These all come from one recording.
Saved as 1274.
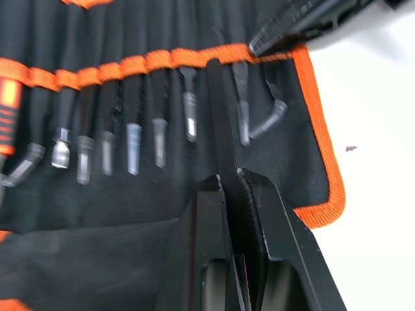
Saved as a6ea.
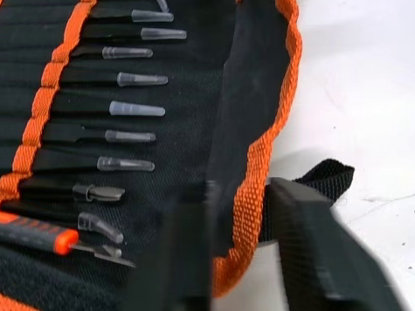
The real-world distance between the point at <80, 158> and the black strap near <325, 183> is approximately 10 cm.
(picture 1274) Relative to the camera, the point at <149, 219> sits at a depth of 12 cm.
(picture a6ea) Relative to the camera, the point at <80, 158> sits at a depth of 14 cm.
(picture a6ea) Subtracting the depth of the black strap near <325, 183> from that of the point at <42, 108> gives 4 cm.
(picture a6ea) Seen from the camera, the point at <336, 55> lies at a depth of 15 cm.
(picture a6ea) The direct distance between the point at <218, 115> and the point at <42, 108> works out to 8 cm.
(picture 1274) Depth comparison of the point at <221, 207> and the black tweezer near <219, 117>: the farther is the black tweezer near <219, 117>.
